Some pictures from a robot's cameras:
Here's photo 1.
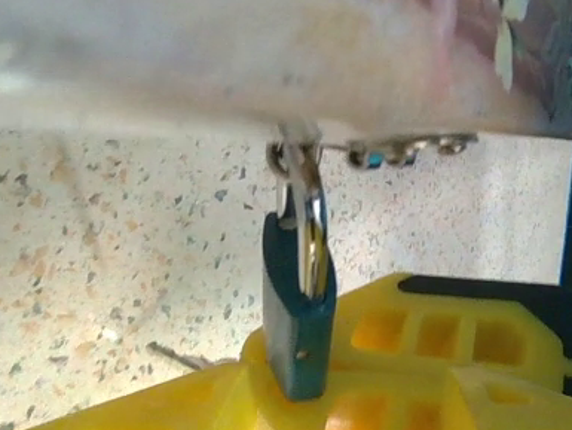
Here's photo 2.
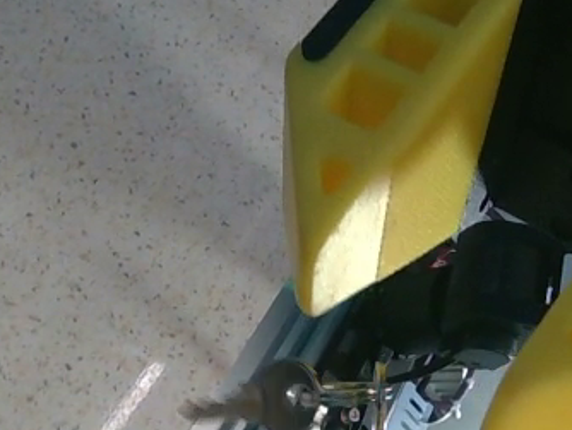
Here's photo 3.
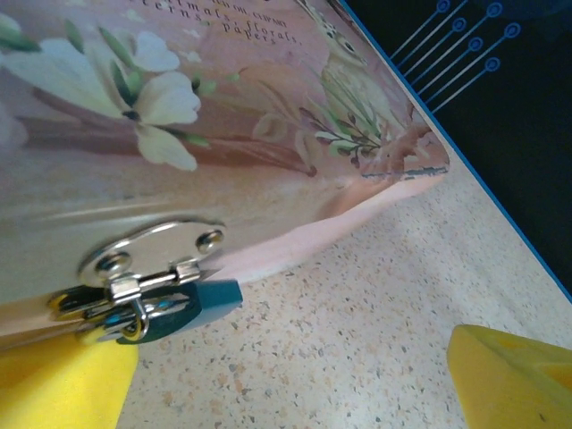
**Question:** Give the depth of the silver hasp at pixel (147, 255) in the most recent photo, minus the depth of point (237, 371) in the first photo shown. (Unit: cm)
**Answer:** -3.1 cm

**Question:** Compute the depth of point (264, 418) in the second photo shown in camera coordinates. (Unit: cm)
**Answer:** Approximately 42.1 cm

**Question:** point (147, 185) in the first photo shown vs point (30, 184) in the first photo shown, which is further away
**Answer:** Point (147, 185) in the first photo shown

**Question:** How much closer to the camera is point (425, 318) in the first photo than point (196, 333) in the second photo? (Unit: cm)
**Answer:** 28.5 cm

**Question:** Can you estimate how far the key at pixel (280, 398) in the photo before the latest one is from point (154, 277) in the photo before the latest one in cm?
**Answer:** Approximately 11.1 cm

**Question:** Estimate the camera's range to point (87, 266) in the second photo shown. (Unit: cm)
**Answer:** Approximately 37.1 cm

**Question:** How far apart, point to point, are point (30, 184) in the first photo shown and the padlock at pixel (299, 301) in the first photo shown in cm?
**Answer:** Approximately 5.8 cm

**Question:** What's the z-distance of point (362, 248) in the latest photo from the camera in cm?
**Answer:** Approximately 21.8 cm

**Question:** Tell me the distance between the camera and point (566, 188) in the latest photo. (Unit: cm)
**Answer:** Approximately 45.0 cm

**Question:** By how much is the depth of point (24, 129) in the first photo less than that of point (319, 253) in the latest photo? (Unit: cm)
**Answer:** 7.9 cm

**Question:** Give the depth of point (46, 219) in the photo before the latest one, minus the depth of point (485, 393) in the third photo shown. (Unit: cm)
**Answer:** 28.5 cm

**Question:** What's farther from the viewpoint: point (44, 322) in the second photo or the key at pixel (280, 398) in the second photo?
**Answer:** The key at pixel (280, 398) in the second photo

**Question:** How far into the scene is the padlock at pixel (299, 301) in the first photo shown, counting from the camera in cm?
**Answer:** Approximately 9.8 cm

